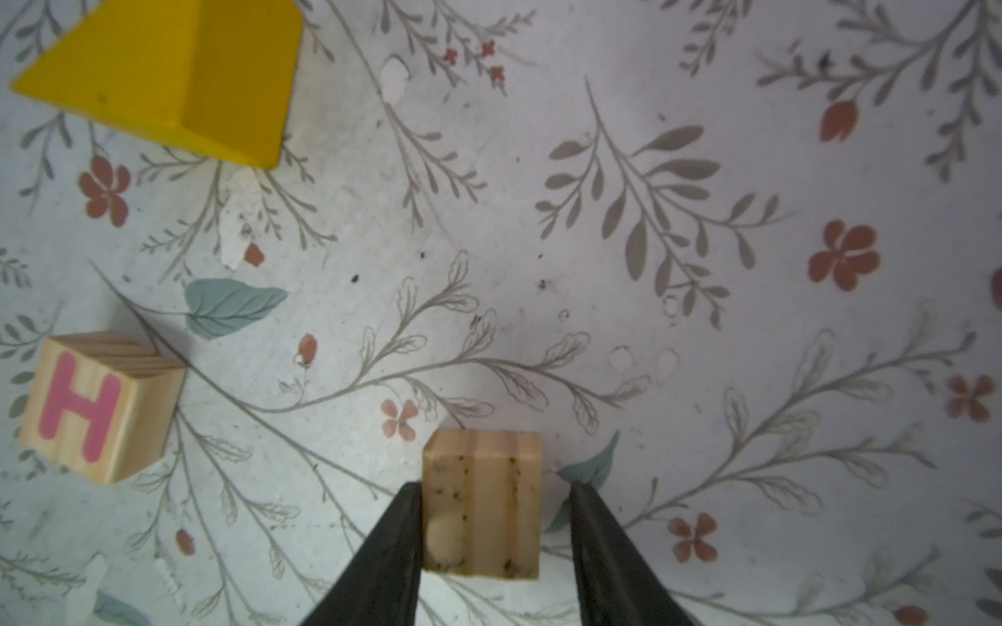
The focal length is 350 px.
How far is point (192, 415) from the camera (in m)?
0.107
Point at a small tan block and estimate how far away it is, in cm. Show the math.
Position in the image: (481, 479)
Opposite edges: (423, 502), (539, 505)
Apparent size = √((539 − 423)² + (505 − 502)²) = 116 px
Physical size ≈ 2.9 cm
Depth = focal length × physical size ÷ apparent size = 350 × 2.9 ÷ 116 = 8.8 cm
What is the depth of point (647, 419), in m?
0.095
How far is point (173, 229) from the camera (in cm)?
10.4
